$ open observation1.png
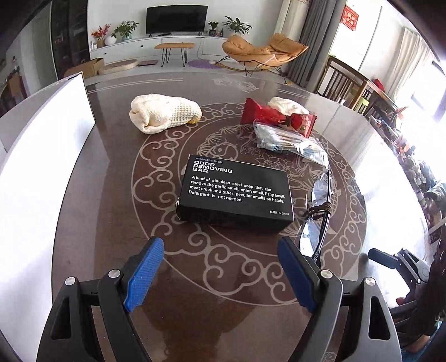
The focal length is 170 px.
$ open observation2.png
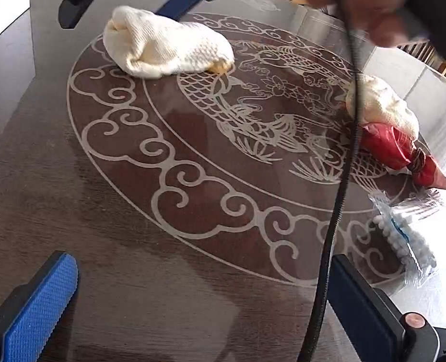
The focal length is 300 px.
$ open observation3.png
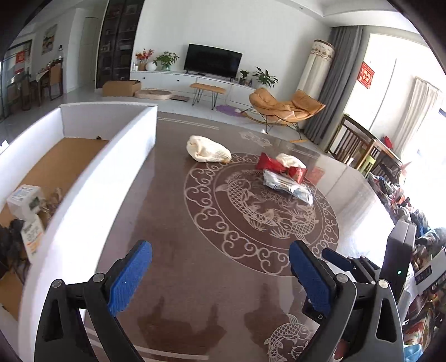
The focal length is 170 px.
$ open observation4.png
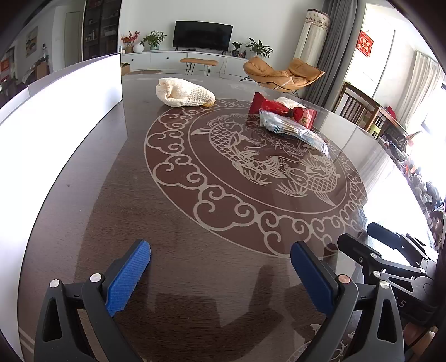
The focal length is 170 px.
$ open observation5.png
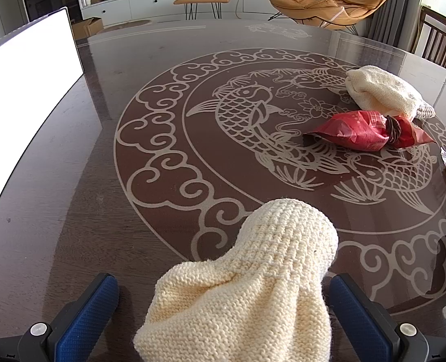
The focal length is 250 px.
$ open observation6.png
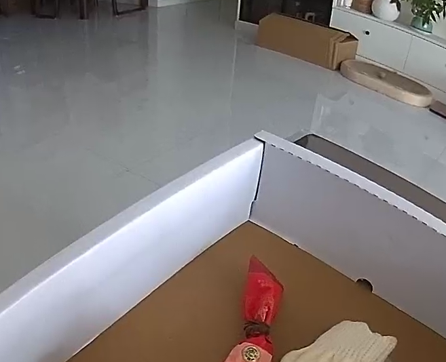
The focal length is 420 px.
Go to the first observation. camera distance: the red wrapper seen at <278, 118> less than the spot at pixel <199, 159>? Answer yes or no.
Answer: No
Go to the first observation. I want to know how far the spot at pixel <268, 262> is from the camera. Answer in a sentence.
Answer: The camera is separated from the spot at pixel <268, 262> by 15.1 centimetres.
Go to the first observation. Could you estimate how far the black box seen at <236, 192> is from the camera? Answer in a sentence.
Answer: The black box seen at <236, 192> sits 14.7 centimetres from the camera.
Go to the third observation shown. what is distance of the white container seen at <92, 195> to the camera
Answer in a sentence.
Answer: The camera sees the white container seen at <92, 195> at a depth of 14.5 centimetres.
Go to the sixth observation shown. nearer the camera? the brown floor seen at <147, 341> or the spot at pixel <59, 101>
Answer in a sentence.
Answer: Of the spot at pixel <59, 101> and the brown floor seen at <147, 341>, the one nearer the lens is the brown floor seen at <147, 341>.
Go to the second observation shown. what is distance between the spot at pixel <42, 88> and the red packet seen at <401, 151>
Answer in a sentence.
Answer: Going straight from the spot at pixel <42, 88> to the red packet seen at <401, 151> covers 27.3 centimetres.
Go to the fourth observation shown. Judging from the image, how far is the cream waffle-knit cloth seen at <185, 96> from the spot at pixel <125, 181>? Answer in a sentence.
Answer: The distance of the cream waffle-knit cloth seen at <185, 96> from the spot at pixel <125, 181> is about 17.7 centimetres.
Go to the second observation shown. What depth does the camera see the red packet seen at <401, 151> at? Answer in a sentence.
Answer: In camera coordinates, the red packet seen at <401, 151> has a depth of 20.5 centimetres.
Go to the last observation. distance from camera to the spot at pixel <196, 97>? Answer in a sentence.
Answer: The range from the camera to the spot at pixel <196, 97> is 210.9 centimetres.
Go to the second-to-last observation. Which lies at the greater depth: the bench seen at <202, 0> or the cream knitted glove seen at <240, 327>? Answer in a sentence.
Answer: Seen from the camera, of the bench seen at <202, 0> and the cream knitted glove seen at <240, 327> the further one is the bench.
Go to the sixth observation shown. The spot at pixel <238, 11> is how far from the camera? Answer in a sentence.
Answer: The range from the camera to the spot at pixel <238, 11> is 337.5 centimetres.
